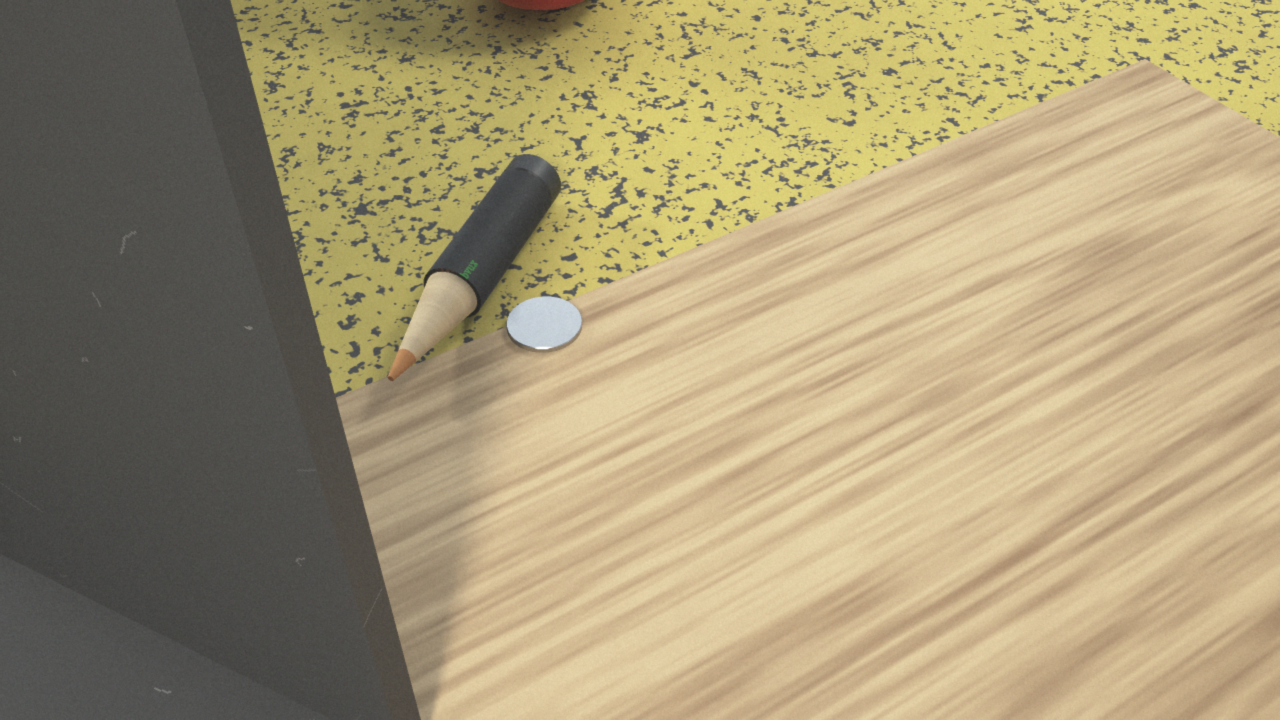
Of the two, the marker at (479, 254) and point (235, 0), the farther is point (235, 0).
The coin at (544, 324) sits 350 millimetres from the camera.
The coin at (544, 324) lies at a distance from point (768, 706) of about 131 millimetres.
The camera sees point (1100, 393) at a depth of 333 millimetres.
Measured from the camera, point (657, 431) is 324 millimetres away.
